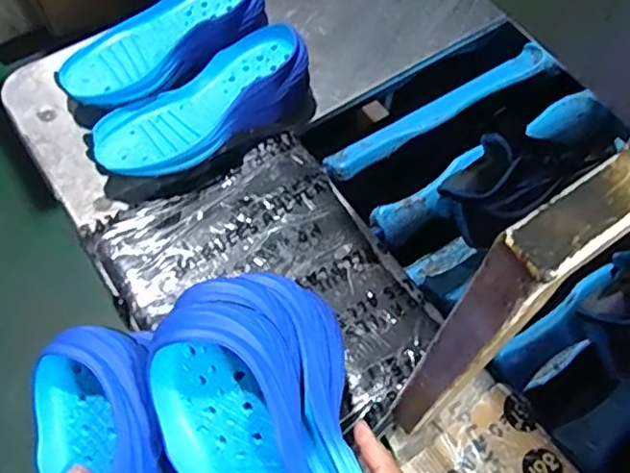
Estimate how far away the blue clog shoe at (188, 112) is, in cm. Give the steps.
Edge pixels: (102, 168), (307, 51)
Real span across the view ≈ 23.5 cm
Span in the image = sqrt((307 - 102)^2 + (168 - 51)^2) = 236 px
Focal length ≈ 610 px
Distance from the camera = focal length * real span / span in the image = 610 * 23.5 / 236 = 60.7 cm
